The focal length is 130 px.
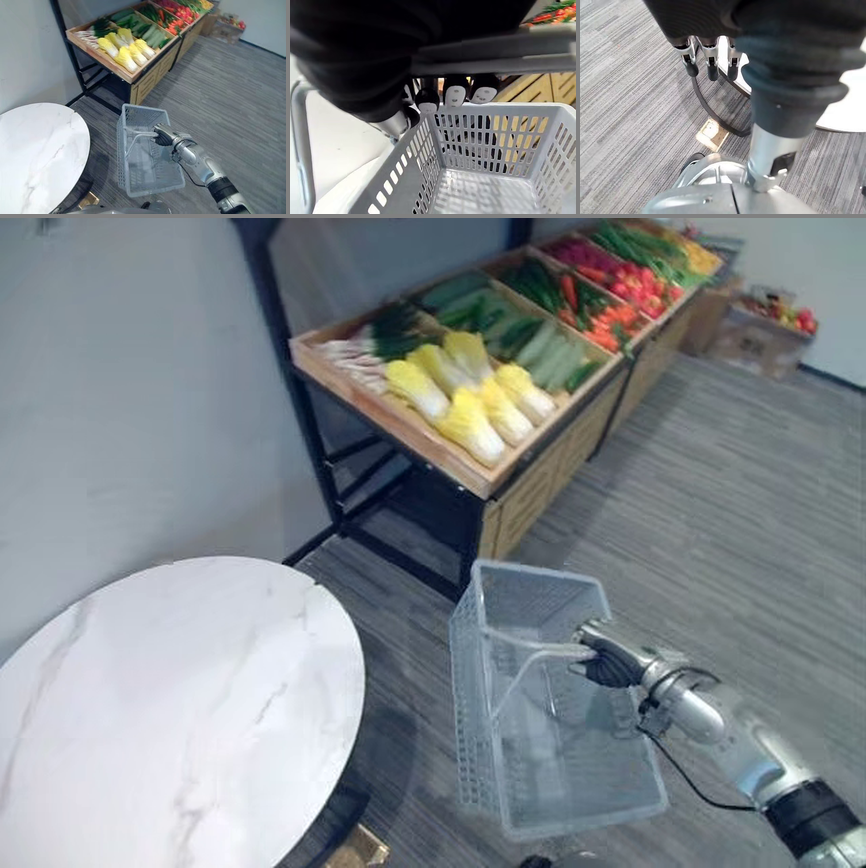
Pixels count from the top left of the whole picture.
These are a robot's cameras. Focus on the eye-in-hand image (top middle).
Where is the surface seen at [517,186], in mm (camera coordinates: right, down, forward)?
(189, 162, 290)

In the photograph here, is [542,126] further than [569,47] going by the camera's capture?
Yes

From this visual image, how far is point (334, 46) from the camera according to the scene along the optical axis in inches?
1.70

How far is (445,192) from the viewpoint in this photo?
309mm

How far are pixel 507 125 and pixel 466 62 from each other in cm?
22.8

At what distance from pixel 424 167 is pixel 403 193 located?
7.6 cm

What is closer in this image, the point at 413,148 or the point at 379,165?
the point at 379,165

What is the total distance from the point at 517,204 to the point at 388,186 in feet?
0.901

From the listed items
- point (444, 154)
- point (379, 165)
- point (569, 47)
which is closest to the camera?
point (569, 47)

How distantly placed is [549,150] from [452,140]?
174 millimetres

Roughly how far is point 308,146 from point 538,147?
0.342m

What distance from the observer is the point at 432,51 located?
0.065 metres

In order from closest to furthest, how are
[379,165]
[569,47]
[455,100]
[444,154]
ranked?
[569,47] → [455,100] → [379,165] → [444,154]

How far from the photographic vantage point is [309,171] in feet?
0.416

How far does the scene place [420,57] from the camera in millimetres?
69

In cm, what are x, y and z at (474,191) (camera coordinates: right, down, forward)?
(10.0, 17.6, 29.9)

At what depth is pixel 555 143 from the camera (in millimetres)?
219

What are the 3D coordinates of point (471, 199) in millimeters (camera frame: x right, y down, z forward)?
(89, 187, 287)

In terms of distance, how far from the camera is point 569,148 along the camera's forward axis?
0.185 meters

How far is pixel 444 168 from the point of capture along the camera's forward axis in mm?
359

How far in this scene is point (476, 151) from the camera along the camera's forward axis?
302mm

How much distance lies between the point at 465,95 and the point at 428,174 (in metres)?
0.245

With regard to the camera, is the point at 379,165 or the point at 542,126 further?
the point at 542,126
